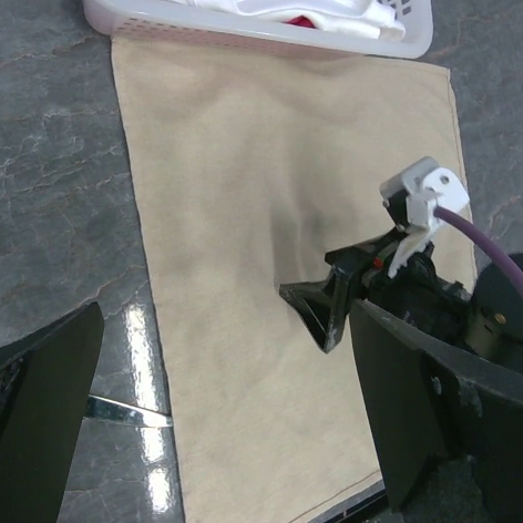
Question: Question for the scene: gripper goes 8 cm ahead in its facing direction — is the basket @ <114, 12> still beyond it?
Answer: yes

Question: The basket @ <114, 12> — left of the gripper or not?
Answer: yes

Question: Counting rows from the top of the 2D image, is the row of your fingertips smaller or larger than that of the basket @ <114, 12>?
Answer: larger

